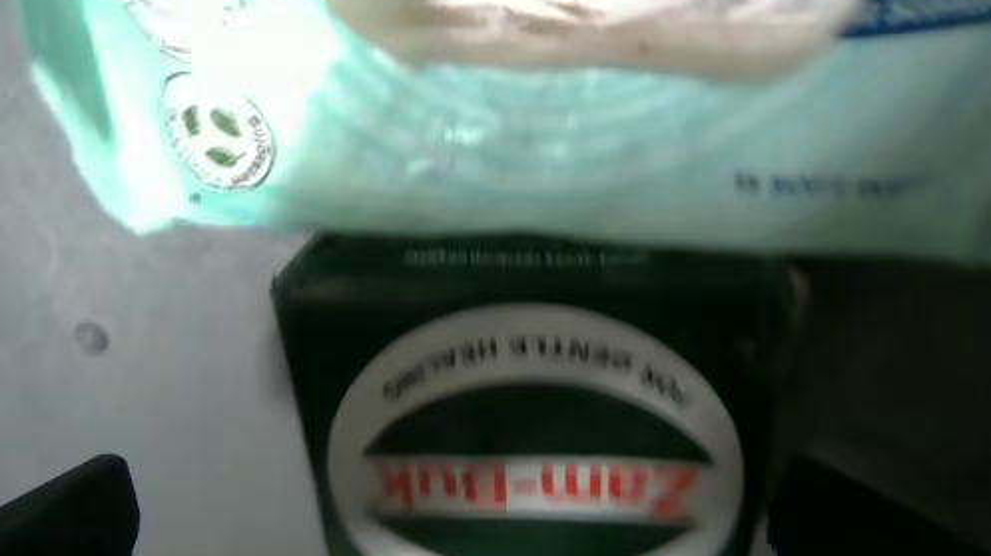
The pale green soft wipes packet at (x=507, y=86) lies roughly 6 cm from the fingertips.
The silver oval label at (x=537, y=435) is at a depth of 9 cm.
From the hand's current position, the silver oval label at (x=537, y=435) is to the right.
